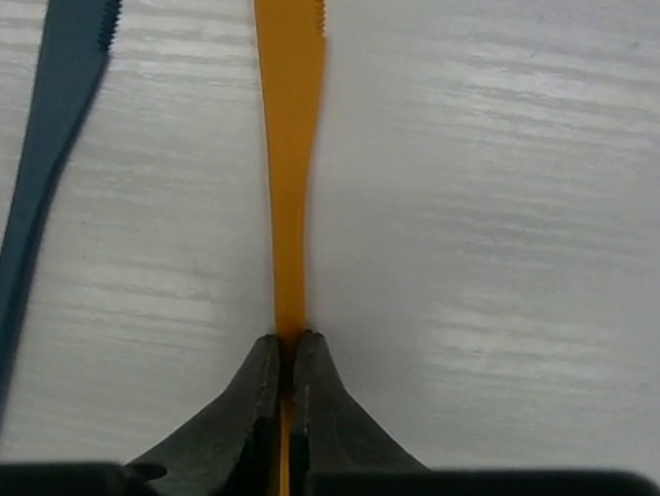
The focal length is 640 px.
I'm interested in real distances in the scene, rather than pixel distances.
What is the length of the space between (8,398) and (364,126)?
107 mm

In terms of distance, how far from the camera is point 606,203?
13.8 cm

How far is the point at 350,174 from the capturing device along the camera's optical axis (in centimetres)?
13.7

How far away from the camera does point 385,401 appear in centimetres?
15.1

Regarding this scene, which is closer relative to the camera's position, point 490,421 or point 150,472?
point 150,472

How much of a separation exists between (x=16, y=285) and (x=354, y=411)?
90 millimetres

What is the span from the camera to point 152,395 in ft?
0.495

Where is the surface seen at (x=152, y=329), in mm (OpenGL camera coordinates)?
(-41, -19, -146)

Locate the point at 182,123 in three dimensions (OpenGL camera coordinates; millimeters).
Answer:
(-31, 26, -133)

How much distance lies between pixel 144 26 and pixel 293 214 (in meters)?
0.049

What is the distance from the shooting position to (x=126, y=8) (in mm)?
127

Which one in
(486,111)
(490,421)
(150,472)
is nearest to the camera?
(150,472)

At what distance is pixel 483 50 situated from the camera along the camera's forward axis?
13.0cm

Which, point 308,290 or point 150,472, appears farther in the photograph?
point 308,290

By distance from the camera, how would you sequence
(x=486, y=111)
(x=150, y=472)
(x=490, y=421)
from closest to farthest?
(x=150, y=472)
(x=486, y=111)
(x=490, y=421)

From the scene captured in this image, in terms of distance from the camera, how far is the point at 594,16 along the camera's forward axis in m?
0.128

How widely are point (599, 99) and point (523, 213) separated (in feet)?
0.091

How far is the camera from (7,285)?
0.142 metres

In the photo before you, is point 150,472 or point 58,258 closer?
point 150,472

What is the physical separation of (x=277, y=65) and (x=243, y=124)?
0.55 inches

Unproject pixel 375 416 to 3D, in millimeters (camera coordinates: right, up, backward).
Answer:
(11, -41, -152)

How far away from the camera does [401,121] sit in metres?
0.134
